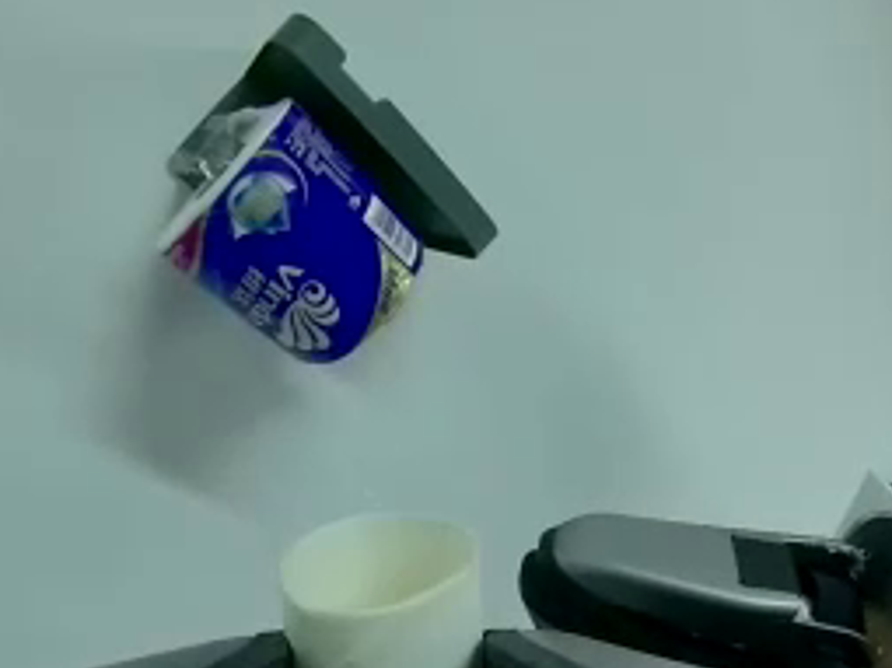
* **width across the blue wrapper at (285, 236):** 10.0cm
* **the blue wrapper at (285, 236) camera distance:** 22.2cm
